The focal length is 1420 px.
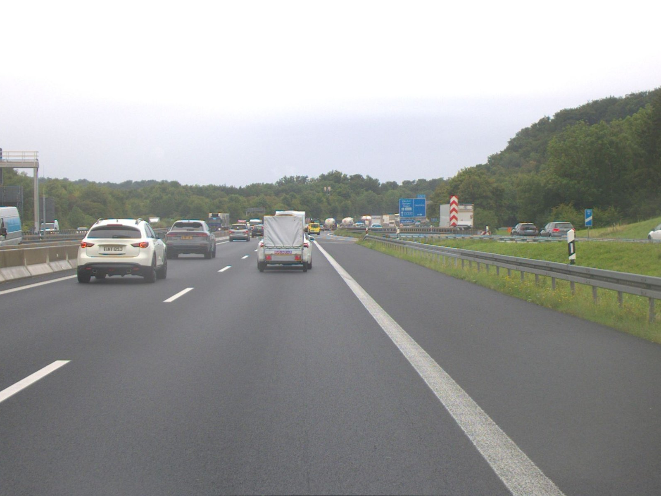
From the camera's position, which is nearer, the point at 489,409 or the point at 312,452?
the point at 312,452

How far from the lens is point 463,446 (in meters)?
9.76

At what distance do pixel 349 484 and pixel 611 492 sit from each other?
150 cm

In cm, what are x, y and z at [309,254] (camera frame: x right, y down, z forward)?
(-66, 21, 4384)

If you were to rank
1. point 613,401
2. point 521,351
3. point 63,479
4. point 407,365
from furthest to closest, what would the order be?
point 521,351 → point 407,365 → point 613,401 → point 63,479

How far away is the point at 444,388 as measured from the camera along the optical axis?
42.9 ft

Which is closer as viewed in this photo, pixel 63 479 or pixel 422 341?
pixel 63 479

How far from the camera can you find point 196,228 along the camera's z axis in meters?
60.7

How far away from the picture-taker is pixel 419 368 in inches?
576

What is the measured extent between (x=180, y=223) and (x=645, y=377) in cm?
4749

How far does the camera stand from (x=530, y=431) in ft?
35.0

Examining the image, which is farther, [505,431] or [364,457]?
[505,431]

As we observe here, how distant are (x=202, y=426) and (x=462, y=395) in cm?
301

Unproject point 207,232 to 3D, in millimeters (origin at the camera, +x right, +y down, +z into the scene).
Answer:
(-5286, -684, 60654)

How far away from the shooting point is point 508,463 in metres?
9.09

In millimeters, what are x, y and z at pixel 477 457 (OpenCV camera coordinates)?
(960, 1361, 9262)

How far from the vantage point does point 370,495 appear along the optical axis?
8046 millimetres

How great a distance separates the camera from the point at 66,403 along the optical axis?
11.8 metres

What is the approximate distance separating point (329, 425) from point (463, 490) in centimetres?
259

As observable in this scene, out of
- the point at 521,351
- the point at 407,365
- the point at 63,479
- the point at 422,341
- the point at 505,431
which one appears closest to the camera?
the point at 63,479

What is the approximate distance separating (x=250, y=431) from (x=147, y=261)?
24.6 m

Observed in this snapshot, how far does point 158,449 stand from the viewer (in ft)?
31.5

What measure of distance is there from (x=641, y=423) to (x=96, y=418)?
424 cm
